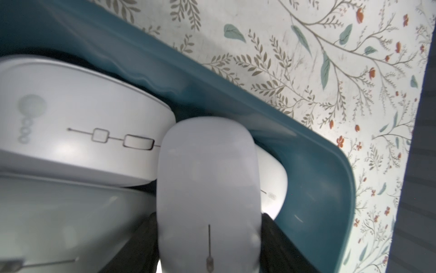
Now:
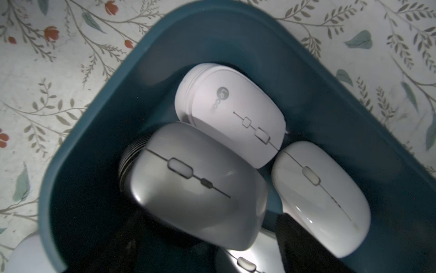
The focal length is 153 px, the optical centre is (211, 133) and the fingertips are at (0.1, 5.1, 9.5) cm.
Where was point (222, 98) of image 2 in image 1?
[34, 115]
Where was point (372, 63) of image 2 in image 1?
[259, 10]
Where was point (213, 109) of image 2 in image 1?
[24, 137]
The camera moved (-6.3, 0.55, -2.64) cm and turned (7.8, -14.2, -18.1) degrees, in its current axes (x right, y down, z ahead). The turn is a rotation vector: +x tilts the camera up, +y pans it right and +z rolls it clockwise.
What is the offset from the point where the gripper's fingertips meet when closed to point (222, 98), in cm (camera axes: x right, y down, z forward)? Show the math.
Match in image 1: (34, 115)
Lens distortion: small
Corrected for the turn = (34, 115) rotated by (-7.8, 14.2, 18.1) degrees = (114, 100)
Parallax in x = 114 − 222 = -108 px
Pixels from centre = 114 − 211 = -97 px
Depth = (focal length × move right − pixels from centre × move ahead) ÷ parallax = (153 × (-6.3) − (-97) × (-2.64)) ÷ (-108) = (-963.9 − 256.08) ÷ (-108) = -1219.98 ÷ (-108) = 11.3 cm
Right of the camera ≈ 0.8 cm
Down from the camera ≈ -2.4 cm
Offset = (right, down, depth) − fingertips = (0.8, -2.4, 11.3) − (0.1, 5.1, 9.5) = (0.7, -7.5, 1.8) cm
Would the fingertips close on that exact spot? no
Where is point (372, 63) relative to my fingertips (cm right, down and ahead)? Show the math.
Match in image 1: (259, 10)
Lens distortion: small
Corrected for the turn = (259, 10) rotated by (-7.8, 14.2, 18.1) degrees = (334, 54)
Parallax in x = 334 − 372 = -38 px
Pixels from centre = 334 − 211 = 123 px
Depth = (focal length × move right − pixels from centre × move ahead) ÷ parallax = (153 × (-6.3) − 123 × (-2.64)) ÷ (-38) = (-963.9 − (-324.72)) ÷ (-38) = -639.18 ÷ (-38) = 16.8 cm
Right of the camera ≈ 17.8 cm
Down from the camera ≈ -7.2 cm
Offset = (right, down, depth) − fingertips = (17.8, -7.2, 16.8) − (0.1, 5.1, 9.5) = (17.7, -12.3, 7.3) cm
Would the fingertips close on that exact spot? no
